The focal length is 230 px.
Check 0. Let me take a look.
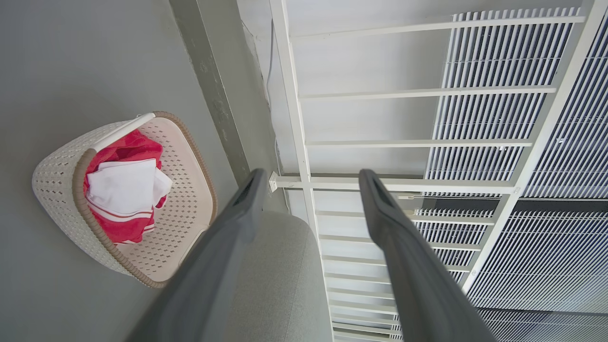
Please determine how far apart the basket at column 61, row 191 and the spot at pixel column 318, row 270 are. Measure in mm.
657
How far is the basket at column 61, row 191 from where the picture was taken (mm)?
287
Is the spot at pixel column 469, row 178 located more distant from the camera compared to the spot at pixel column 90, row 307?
yep
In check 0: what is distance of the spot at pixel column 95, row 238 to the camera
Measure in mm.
320
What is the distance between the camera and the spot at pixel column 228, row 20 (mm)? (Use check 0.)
722
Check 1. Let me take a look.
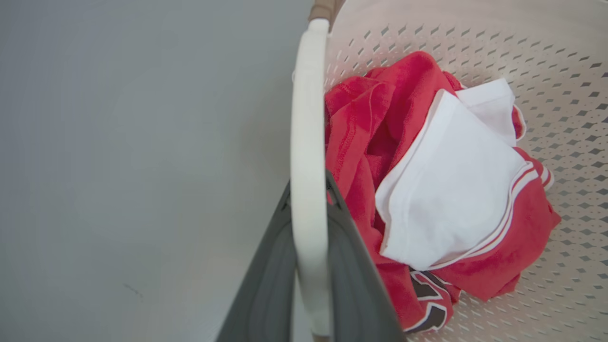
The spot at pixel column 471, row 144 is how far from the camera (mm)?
147
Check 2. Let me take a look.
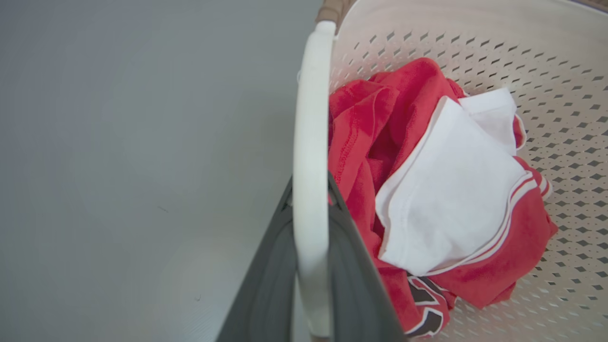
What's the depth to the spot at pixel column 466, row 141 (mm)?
168
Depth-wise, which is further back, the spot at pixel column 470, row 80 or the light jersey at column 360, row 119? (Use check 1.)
spot at pixel column 470, row 80
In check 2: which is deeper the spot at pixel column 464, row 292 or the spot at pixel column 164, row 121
spot at pixel column 164, row 121
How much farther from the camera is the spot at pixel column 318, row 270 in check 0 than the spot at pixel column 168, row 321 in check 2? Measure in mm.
523
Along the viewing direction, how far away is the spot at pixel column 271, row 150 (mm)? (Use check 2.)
251
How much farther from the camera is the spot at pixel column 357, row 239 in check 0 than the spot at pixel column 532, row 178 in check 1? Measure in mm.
1060
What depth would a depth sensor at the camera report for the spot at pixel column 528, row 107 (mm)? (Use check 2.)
212
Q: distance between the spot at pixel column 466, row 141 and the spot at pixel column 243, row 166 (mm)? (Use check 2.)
203
